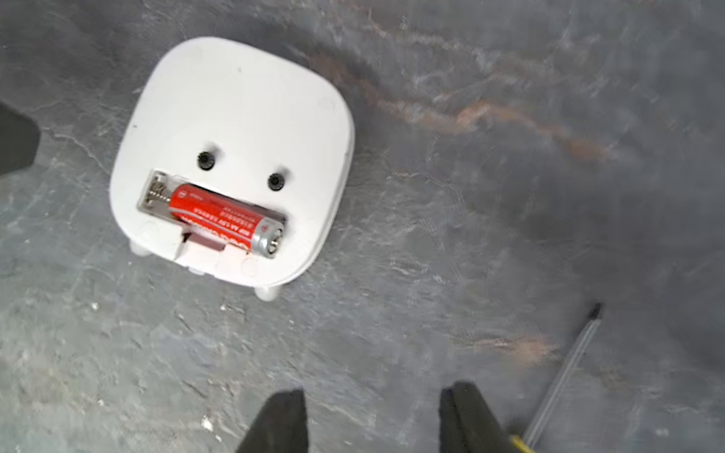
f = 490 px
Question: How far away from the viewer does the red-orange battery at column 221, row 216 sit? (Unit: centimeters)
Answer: 19.8 centimeters

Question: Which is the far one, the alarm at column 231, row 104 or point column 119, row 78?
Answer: Point column 119, row 78

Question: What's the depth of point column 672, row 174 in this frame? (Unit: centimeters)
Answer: 25.9 centimeters

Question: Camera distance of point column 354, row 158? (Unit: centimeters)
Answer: 24.3 centimeters

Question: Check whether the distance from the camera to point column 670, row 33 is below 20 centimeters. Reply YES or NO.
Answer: NO

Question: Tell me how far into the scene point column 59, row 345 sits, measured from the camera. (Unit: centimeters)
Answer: 23.3 centimeters

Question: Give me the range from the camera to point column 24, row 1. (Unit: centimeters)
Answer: 22.9 centimeters

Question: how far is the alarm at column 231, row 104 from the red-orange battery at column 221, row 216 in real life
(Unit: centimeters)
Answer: 4.3 centimeters

